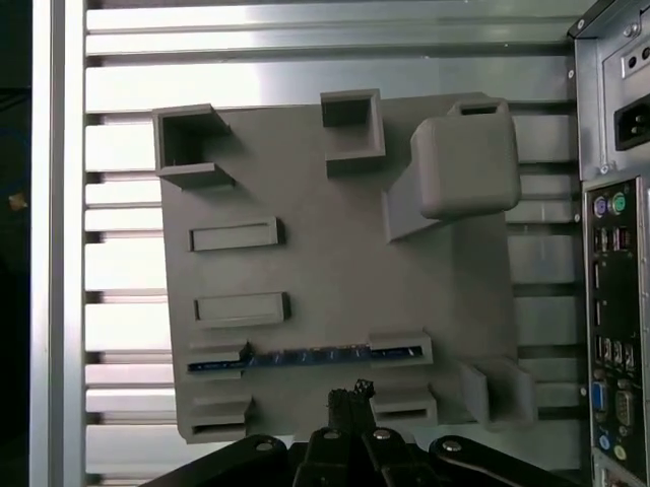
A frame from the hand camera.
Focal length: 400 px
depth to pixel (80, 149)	27 centimeters.
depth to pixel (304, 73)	26 centimeters.
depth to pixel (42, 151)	27 centimeters.
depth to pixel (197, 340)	25 centimeters.
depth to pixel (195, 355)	23 centimeters.
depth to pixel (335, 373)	25 centimeters.
